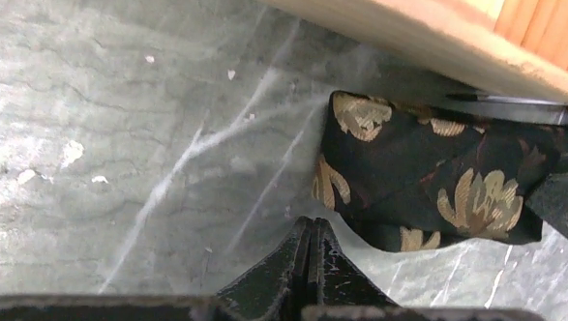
From the viewpoint of this photo, the spot at (270, 37) is thirteen centimetres away.
From the viewpoint of this photo, the spot at (345, 271) is nine centimetres away.
From the viewpoint of this photo, the spot at (276, 299) is eight centimetres away.
